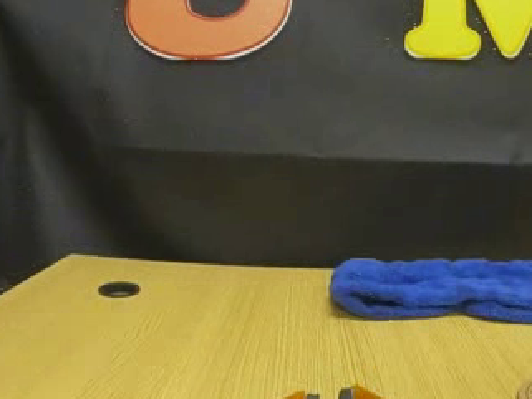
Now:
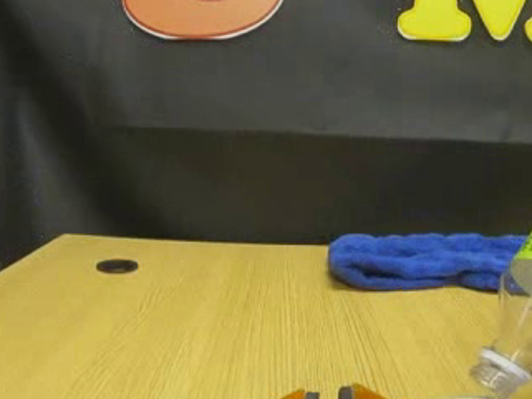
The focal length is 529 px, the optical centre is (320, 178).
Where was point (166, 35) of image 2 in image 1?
[171, 56]
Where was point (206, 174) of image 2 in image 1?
[212, 196]
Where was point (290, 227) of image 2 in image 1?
[295, 251]
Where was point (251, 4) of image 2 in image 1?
[255, 22]
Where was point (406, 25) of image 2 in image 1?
[414, 43]
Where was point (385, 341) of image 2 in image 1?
[383, 373]
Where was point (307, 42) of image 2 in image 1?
[313, 61]
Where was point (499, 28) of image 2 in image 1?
[510, 45]
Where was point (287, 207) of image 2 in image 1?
[292, 232]
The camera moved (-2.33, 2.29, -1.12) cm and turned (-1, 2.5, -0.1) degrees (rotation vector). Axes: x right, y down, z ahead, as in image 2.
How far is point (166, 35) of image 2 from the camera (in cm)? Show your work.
In image 1: (171, 56)
Lens distortion: too large to triangulate
Depth ≈ 75.7 cm
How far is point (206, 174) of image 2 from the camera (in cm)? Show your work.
In image 1: (212, 196)
Lens distortion: small
With the camera's turn undone = (212, 196) rotated by (1, -2.5, 0.1) degrees = (188, 187)
Disparity in x = 188 - 206 = -18 px
Pixels from centre = 188 - 320 = -132 px
Depth = (focal length * move right - pixels from centre * move ahead) / disparity = (529 * (-2.33) - (-132) * (-1.12)) / (-18) = (-1232.57 - 147.84) / (-18) = -1380.41 / (-18) = 76.7 cm
